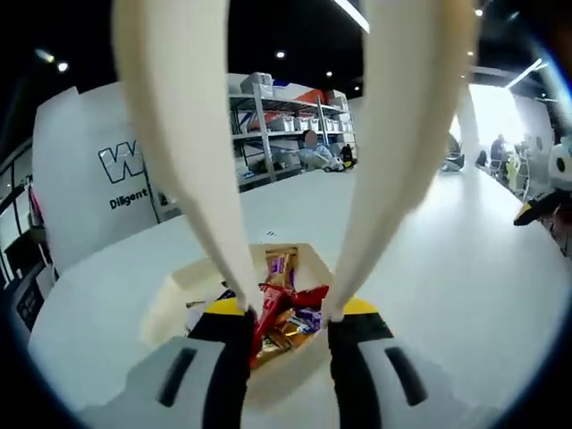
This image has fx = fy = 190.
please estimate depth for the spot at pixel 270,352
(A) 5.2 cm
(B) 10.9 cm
B
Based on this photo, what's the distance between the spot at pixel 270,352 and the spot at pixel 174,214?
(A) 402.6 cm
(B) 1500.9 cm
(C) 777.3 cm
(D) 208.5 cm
D
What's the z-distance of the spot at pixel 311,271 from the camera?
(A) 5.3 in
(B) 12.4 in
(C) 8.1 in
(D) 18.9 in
C
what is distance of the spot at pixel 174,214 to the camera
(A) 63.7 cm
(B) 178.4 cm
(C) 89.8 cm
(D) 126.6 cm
B
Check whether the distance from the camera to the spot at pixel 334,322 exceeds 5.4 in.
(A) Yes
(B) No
B
